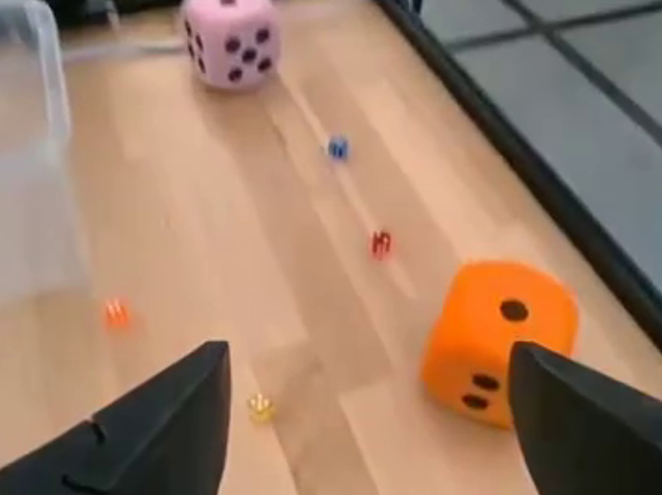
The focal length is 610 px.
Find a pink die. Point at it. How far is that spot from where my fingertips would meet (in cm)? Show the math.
Where the fingertips would meet: pixel (380, 369), depth ≈ 10.9 cm
Pink die: pixel (231, 32), depth ≈ 57.0 cm
Ahead = object depth − fingertip depth = 57.0 − 10.9 = 46.1 cm
Right of the fingertips ≈ -9.4 cm
Down from the fingertips ≈ -23.5 cm
Total distance = √(ahead² + right² + down²) = √(46.1² + (-9.4)² + (-23.5)²) = 52.6 cm
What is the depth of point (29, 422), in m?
0.401
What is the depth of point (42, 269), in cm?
43.0
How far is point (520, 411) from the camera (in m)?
0.103
